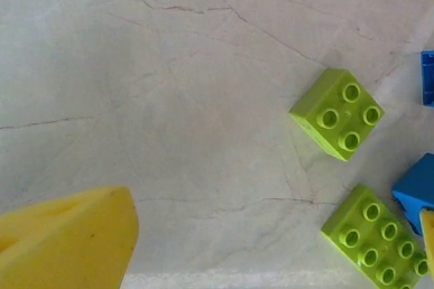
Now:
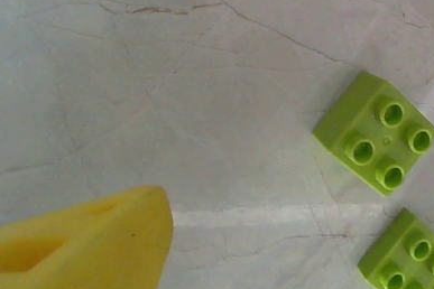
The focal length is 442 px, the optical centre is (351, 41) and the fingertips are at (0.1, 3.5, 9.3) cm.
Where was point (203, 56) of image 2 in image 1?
[212, 46]
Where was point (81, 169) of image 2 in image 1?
[115, 124]
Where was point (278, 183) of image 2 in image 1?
[261, 151]
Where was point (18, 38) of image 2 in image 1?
[84, 20]
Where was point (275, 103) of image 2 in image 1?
[262, 87]
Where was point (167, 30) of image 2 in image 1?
[188, 24]
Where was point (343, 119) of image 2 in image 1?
[314, 99]
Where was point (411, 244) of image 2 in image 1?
[364, 207]
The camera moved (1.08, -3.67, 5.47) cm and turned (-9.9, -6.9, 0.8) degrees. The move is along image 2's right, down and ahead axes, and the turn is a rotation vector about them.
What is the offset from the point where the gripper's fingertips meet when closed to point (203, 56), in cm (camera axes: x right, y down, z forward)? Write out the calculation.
Match in image 1: (212, 46)
Lens distortion: small
Corrected for the turn = (212, 46) rotated by (9.9, 6.9, -0.8) degrees = (267, -29)
Parallax in y = -29 - 56 = -85 px
Pixels from centre = -29 - 41 = -70 px
Depth = (focal length * move down - pixels from centre * move ahead) / parallax = (442 * (-3.67) - (-70) * 5.47) / (-85) = (-1622.14 - (-382.9)) / (-85) = -1239.24 / (-85) = 14.6 cm
Right of the camera = (x - centre x) * depth / focal length = (203 - 351) * 14.6 / 442 = -4.9 cm
Down from the camera = (y - centre y) * depth / focal length = (56 - 41) * 14.6 / 442 = 0.5 cm
From the fingertips = (right, down, depth) - fingertips = (-4.9, 0.5, 14.6) - (0.1, 3.5, 9.3) = (-5.0, -3.0, 5.3) cm
Between the fingers? no
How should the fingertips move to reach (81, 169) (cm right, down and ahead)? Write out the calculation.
Match in image 1: (115, 124)
Lens distortion: small
Corrected for the turn = (115, 124) rotated by (9.9, 6.9, -0.8) degrees = (184, 47)
Parallax in y = 47 - 169 = -122 px
Pixels from centre = 47 - 41 = 6 px
Depth = (focal length * move down - pixels from centre * move ahead) / parallax = (442 * (-3.67) - 6 * 5.47) / (-122) = (-1622.14 - 32.82) / (-122) = -1654.96 / (-122) = 13.6 cm
Right of the camera ~ -8.5 cm
Down from the camera ~ 4.0 cm
From the fingertips = (right, down, depth) - fingertips = (-8.5, 4.0, 13.6) - (0.1, 3.5, 9.3) = (-8.6, 0.5, 4.3) cm
Between the fingers? no
